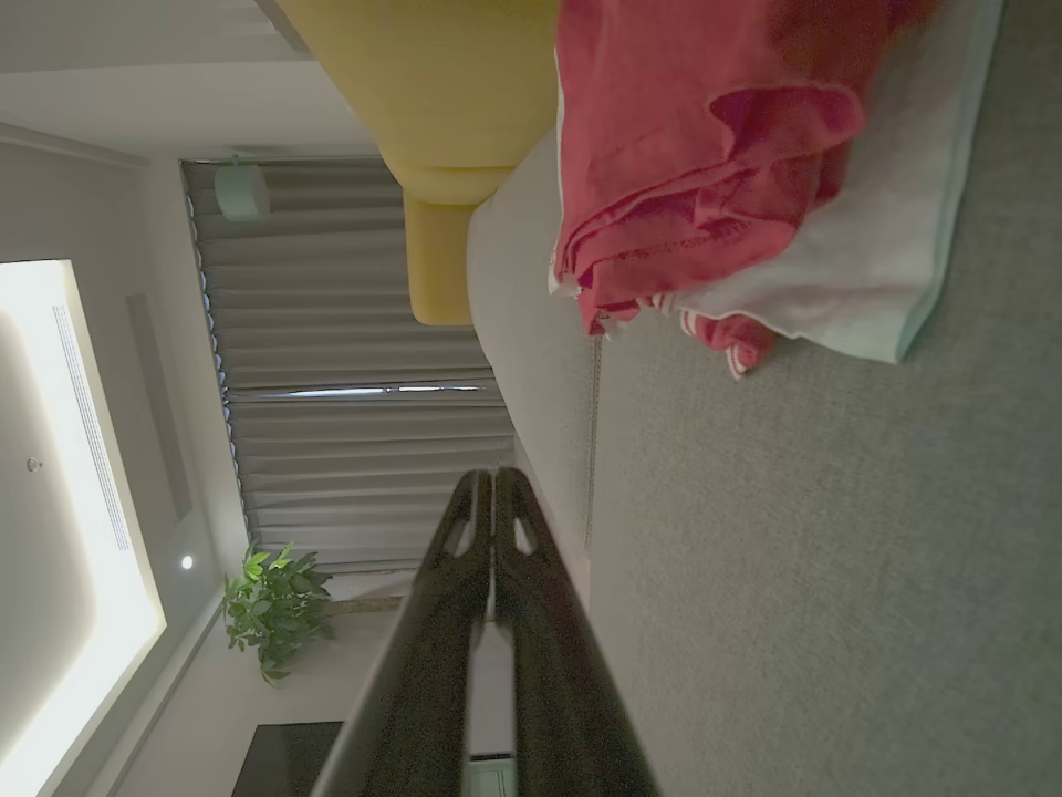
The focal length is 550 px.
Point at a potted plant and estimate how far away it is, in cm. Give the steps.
Pixel: (277, 602)
Opposite edges: (229, 646), (317, 567)
Size in the image = sqrt((317 - 229)**2 + (646 - 567)**2) = 118 px
Real size ~ 73.2 cm
Depth = focal length * real size / size in the image = 550 * 73.2 / 118 = 341.2 cm
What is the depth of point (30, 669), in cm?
219.8
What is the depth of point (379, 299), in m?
3.530
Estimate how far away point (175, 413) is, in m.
3.585
